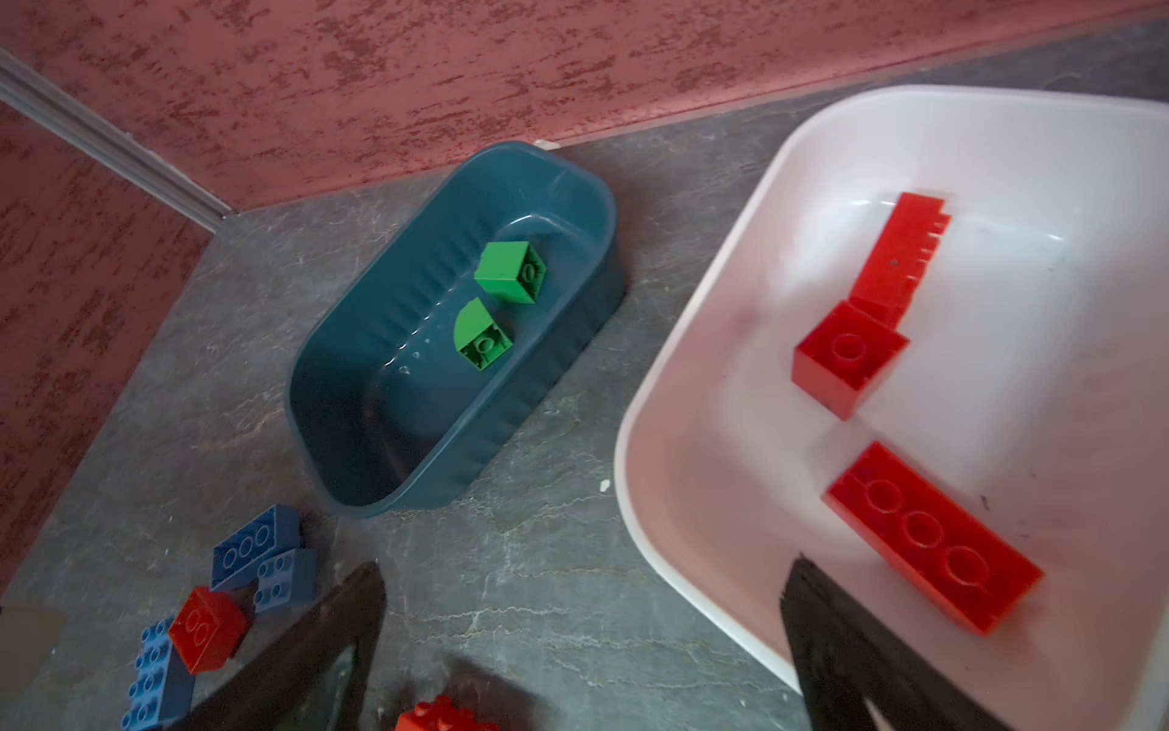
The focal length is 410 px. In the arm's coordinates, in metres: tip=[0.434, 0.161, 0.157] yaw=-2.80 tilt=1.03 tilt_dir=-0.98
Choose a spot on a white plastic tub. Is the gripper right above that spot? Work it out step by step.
White plastic tub: pixel (695, 318)
Where the gripper would land: (680, 594)
Gap right in the image ≈ 0.033 m
Gap up in the image ≈ 0.107 m
Image right, in the arm's axes = (cos(yaw), sin(yaw)) = (cos(-2.80), sin(-2.80)) = (-0.942, -0.335)
Image up, in the arm's axes = (-sin(yaw), cos(yaw)) = (0.335, -0.942)
Move = gap right * image right + gap up * image up = 0.033 * (-0.942, -0.335) + 0.107 * (0.335, -0.942) = (0.005, -0.112) m
New position = tip + move = (0.434, 0.161) + (0.005, -0.112) = (0.439, 0.049) m
Length of the move = sqrt(0.005^2 + (-0.112)^2) = 0.112 m
Lined up (within 0.02 m)? 0.112 >= 0.02, so no
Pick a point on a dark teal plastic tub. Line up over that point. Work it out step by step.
Dark teal plastic tub: pixel (352, 412)
Where the gripper would land: (680, 594)
Gap right in the image ≈ -0.235 m
Gap up in the image ≈ 0.120 m
Image right, in the arm's axes = (cos(yaw), sin(yaw)) = (cos(-2.80), sin(-2.80)) = (-0.942, -0.335)
Image up, in the arm's axes = (-sin(yaw), cos(yaw)) = (0.335, -0.942)
Move = gap right * image right + gap up * image up = -0.235 * (-0.942, -0.335) + 0.120 * (0.335, -0.942) = (0.262, -0.034) m
New position = tip + move = (0.434, 0.161) + (0.262, -0.034) = (0.696, 0.127) m
Length of the move = sqrt(0.262^2 + (-0.034)^2) = 0.264 m
Lined up before the move (within 0.02 m)? 0.264 >= 0.02, so no
